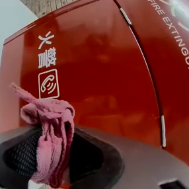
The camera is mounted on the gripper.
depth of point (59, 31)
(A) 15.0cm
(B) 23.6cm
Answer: A
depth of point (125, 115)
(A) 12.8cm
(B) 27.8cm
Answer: A
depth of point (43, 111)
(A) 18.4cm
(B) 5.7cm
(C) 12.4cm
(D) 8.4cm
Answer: D
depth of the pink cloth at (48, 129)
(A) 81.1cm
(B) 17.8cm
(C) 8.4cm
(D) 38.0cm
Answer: C
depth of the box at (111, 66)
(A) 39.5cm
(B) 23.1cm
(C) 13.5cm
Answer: C
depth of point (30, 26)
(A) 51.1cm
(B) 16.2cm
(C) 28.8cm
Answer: B
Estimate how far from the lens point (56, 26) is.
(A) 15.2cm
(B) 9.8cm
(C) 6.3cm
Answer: A
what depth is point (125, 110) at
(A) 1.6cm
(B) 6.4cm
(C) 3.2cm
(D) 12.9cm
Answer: D
